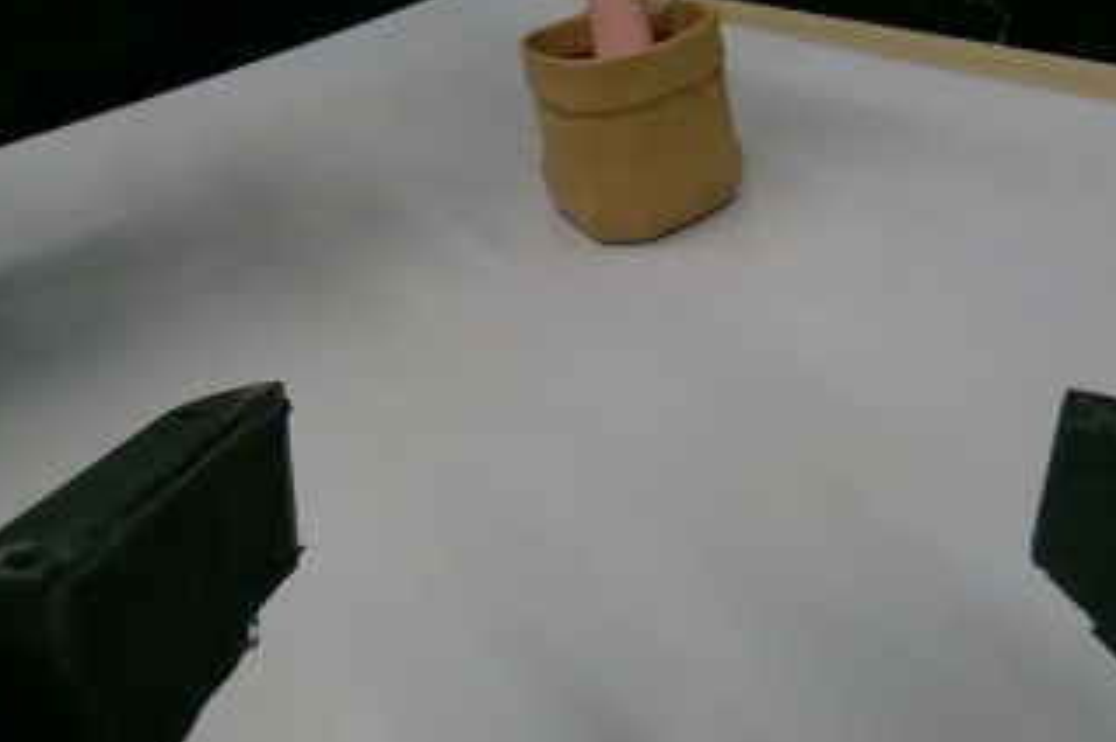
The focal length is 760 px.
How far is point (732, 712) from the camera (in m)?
0.165
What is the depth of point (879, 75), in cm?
40.7
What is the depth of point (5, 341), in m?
0.332
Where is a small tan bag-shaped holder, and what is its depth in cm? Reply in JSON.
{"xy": [641, 148], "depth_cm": 28.6}
